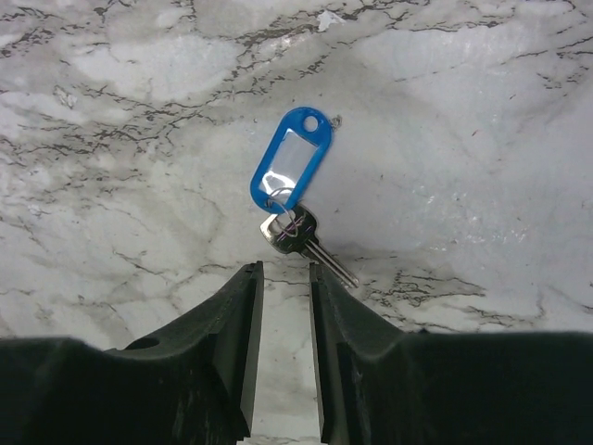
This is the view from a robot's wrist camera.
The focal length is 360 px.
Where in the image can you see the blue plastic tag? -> (x=289, y=167)
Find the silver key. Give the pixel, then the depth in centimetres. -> (x=298, y=232), 16.7 centimeters
